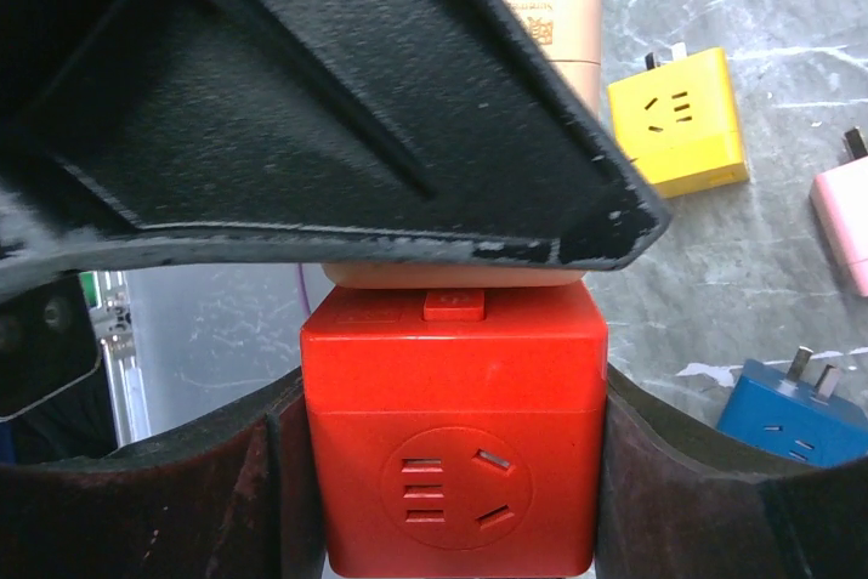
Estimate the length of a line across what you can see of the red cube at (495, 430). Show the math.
True size ≈ 5.6 cm
Opposite edges: (310, 430), (602, 430)
Size in pixels = 602 - 310 = 292 px
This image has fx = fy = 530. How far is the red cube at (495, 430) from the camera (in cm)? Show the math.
Depth = focal length · true size / size in pixels = 530 · 5.6 / 292 = 10.2 cm
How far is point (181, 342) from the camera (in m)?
0.58
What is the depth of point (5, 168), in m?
0.06
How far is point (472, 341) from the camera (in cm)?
9.6
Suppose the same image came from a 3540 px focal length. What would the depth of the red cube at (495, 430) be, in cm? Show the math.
Depth = focal length · true size / size in pixels = 3540 · 5.6 / 292 = 67.9 cm
